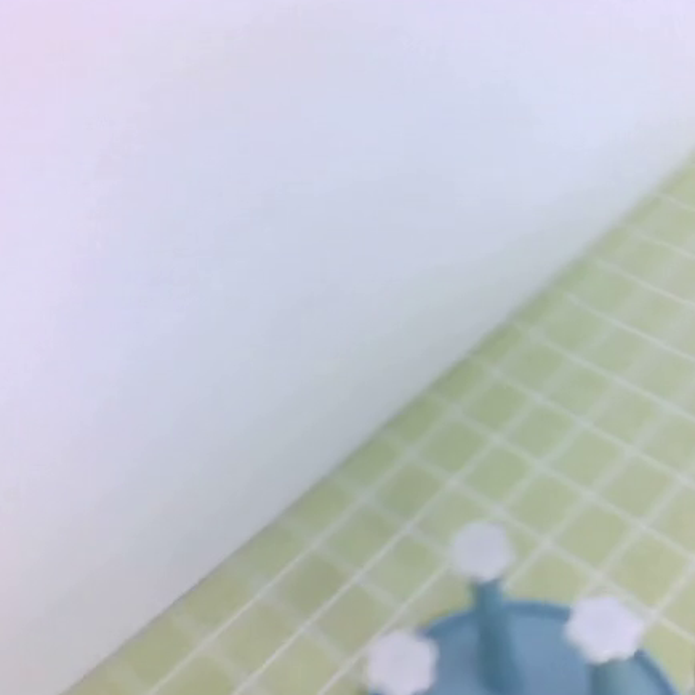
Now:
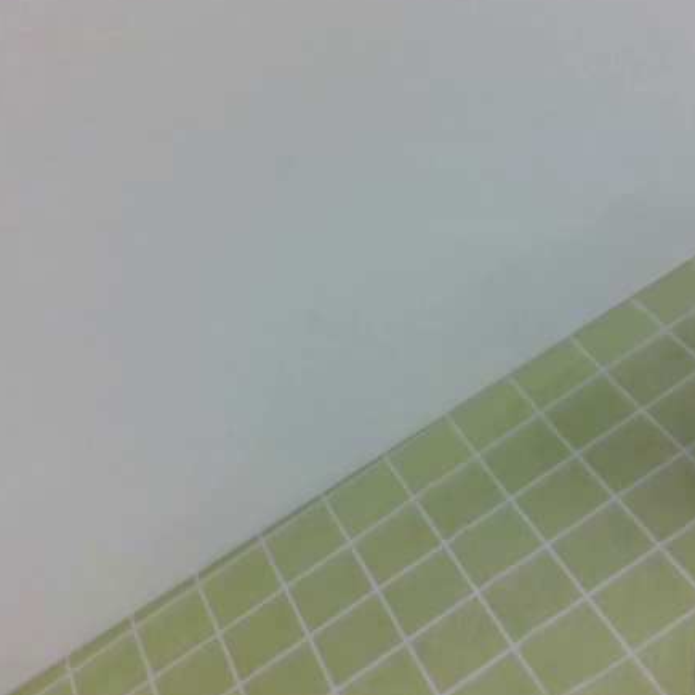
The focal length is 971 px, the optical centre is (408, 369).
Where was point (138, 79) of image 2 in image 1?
out of view
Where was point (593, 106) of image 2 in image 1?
[176, 417]
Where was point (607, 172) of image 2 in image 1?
[197, 468]
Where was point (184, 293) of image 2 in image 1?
out of view
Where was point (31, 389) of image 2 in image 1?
out of view
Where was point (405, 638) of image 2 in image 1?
out of view
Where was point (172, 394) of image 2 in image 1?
out of view
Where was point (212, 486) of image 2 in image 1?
out of view
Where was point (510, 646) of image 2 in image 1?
out of view
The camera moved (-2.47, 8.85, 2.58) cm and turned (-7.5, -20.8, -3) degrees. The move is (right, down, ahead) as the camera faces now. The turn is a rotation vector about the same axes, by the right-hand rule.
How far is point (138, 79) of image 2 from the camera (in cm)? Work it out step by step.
In image 1: out of view, so can't triangulate
Estimated depth ~ 37.7 cm
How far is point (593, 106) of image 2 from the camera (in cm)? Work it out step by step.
In image 1: (176, 417)
Lens distortion: small
Corrected for the turn = (176, 417) rotated by (7.5, 20.8, 3) degrees = (535, 286)
Disparity in y = 286 - 106 = 180 px
Pixels from centre = 286 - 369 = -83 px
Depth = (focal length * move down - pixels from centre * move ahead) / disparity = (971 * 8.85 - (-83) * 2.58) / 180 = (8593.35 - (-214.14)) / 180 = 8807.49 / 180 = 48.9 cm
